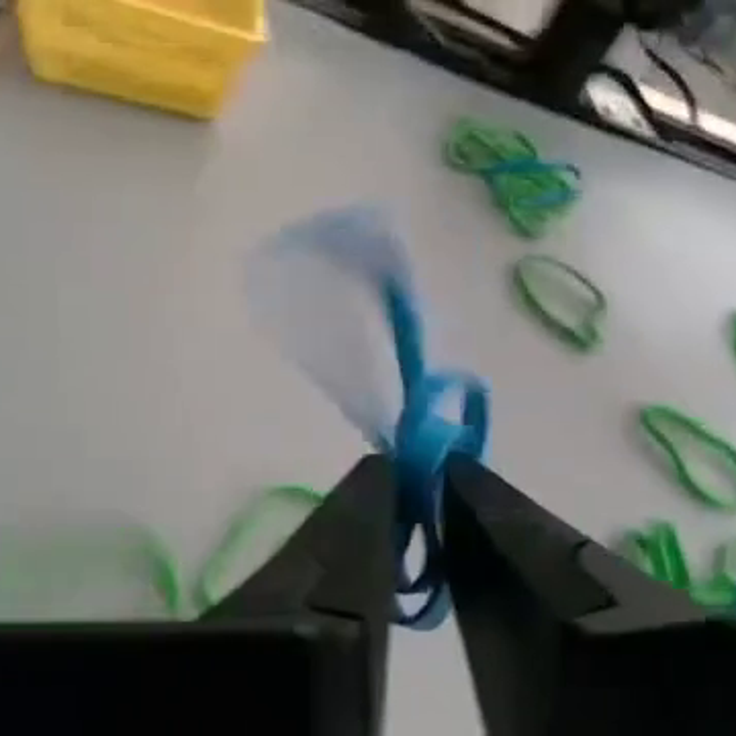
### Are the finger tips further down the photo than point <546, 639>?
no

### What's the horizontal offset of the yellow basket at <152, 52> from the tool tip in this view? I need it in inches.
left: 4.2in

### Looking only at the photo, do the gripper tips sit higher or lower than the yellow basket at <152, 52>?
lower

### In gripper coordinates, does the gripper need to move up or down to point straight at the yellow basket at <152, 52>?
up

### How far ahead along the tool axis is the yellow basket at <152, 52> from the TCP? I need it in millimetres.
254mm

